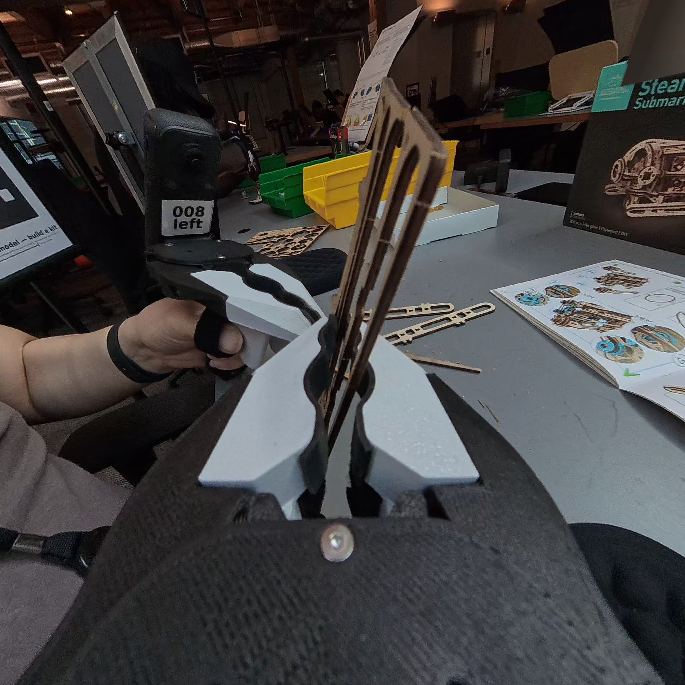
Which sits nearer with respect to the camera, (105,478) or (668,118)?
(668,118)

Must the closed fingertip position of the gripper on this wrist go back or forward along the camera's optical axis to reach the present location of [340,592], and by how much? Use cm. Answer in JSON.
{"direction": "back", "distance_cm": 10.9}

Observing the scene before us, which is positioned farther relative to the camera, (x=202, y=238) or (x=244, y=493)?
(x=202, y=238)

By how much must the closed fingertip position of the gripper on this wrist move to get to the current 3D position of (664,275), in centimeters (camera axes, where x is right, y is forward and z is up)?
(30.8, 12.0, 5.0)

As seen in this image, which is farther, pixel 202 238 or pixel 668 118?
pixel 668 118

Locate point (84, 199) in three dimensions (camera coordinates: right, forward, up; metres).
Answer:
(-0.983, 1.094, 0.544)

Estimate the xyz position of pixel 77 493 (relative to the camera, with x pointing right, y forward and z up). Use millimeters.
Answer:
(-216, 234, -123)

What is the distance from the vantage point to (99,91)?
1.946 feet

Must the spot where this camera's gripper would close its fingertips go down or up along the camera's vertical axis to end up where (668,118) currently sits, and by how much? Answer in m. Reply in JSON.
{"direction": "up", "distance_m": 0.207}

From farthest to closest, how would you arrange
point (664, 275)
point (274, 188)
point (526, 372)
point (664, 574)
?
point (274, 188) > point (664, 275) > point (526, 372) > point (664, 574)

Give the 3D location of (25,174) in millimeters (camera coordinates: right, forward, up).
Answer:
(-638, 579, 339)

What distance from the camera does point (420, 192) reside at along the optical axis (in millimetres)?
54

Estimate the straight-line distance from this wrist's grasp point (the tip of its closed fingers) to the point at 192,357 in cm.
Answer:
15.7

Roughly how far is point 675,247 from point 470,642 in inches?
18.14

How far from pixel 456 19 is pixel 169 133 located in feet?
24.26

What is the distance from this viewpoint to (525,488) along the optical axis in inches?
2.46

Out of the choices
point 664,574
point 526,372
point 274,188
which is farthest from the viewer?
point 274,188

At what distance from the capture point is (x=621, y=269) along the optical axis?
0.30 metres

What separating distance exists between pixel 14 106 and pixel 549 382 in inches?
286.69

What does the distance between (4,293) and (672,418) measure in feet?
3.02

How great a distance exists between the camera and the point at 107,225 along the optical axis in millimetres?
1085

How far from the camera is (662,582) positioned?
0.366 ft

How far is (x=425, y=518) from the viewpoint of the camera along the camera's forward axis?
0.187 feet

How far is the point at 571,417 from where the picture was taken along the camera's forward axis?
0.623 ft

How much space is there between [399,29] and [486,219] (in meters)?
1.15

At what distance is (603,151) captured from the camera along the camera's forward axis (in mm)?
342

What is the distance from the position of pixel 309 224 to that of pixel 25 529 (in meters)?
0.66
